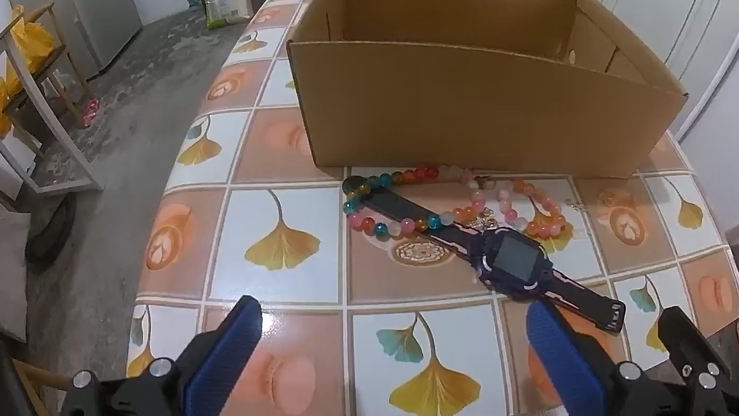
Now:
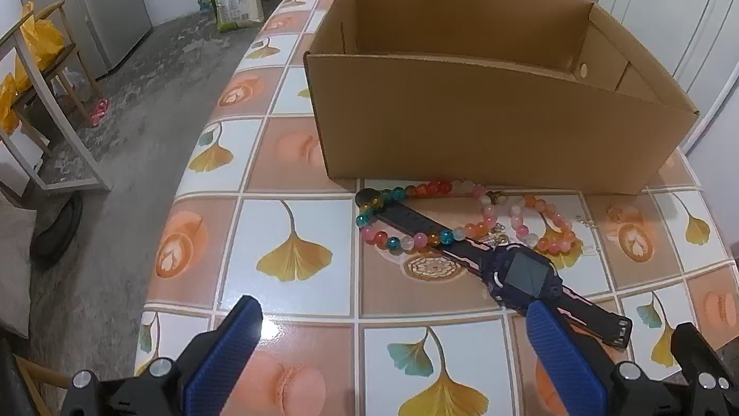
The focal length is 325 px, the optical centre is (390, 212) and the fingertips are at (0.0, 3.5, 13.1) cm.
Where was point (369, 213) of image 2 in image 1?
[356, 200]
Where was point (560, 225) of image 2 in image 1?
[550, 209]
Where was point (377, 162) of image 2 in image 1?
[363, 149]
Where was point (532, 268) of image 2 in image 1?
[522, 252]
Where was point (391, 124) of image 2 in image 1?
[375, 108]
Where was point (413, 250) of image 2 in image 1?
[400, 236]
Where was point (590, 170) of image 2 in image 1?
[580, 153]
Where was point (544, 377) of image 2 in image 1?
[537, 363]
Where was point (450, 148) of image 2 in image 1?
[435, 132]
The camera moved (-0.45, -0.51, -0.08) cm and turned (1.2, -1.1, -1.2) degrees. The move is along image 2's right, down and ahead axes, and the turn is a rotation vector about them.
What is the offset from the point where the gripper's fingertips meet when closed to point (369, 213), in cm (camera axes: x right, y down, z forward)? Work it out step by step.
Same point in image 1: (356, 200)
Lens distortion: small
With the camera's turn undone = (356, 200) rotated by (-1.2, 1.1, 1.2) degrees = (363, 206)
Disparity in y = 206 - 213 = -7 px, too small to triangulate
Estimated depth ≈ 22.7 cm
Right of the camera = (x - centre x) · depth / focal length = (369 - 390) · 22.7 / 325 = -1.5 cm
Down from the camera = (y - centre y) · depth / focal length = (213 - 212) · 22.7 / 325 = 0.1 cm
From the fingertips = (right, down, depth) - fingertips = (-1.5, 0.1, 22.7) - (0.0, 3.5, 13.1) = (-1.5, -3.4, 9.6) cm
Would the fingertips close on that exact spot? no
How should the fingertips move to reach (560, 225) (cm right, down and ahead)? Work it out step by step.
Same point in image 1: (550, 209)
Lens distortion: too large to triangulate
Estimated depth ≈ 22.8 cm
Right of the camera ≈ 13.3 cm
Down from the camera ≈ 1.0 cm
From the fingertips = (right, down, depth) - fingertips = (13.3, 1.0, 22.8) - (0.0, 3.5, 13.1) = (13.3, -2.5, 9.7) cm
Would the fingertips close on that exact spot? no
